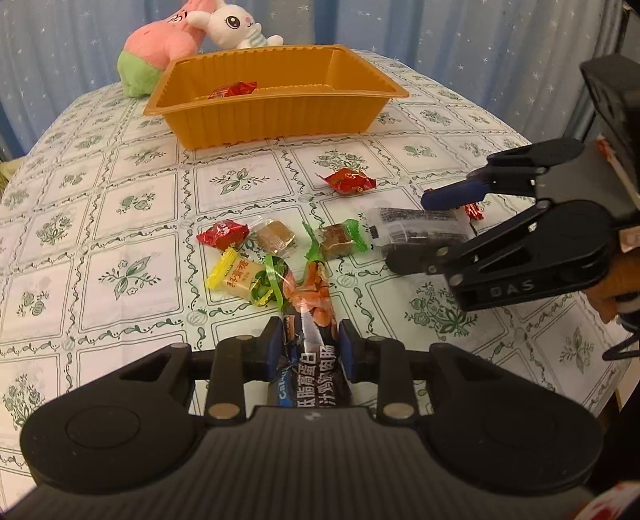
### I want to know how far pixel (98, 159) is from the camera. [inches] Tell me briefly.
Pixel (98, 159) sits 11.1 inches from the camera.

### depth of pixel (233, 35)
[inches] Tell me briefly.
Pixel (233, 35) is at a depth of 15.8 inches.

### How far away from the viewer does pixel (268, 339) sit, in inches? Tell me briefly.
Pixel (268, 339) sits 4.2 inches from the camera.

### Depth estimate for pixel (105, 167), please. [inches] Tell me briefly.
The camera's distance to pixel (105, 167) comes out to 10.8 inches.

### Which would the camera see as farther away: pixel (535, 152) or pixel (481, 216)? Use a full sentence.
As for pixel (535, 152) and pixel (481, 216), the farther away is pixel (481, 216).

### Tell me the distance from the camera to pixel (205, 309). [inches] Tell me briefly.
The camera sees pixel (205, 309) at a depth of 6.9 inches.

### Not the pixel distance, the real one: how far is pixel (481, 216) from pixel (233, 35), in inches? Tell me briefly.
The distance from pixel (481, 216) to pixel (233, 35) is 18.8 inches.

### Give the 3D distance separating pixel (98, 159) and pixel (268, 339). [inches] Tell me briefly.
distance from pixel (98, 159) to pixel (268, 339) is roughly 13.2 inches

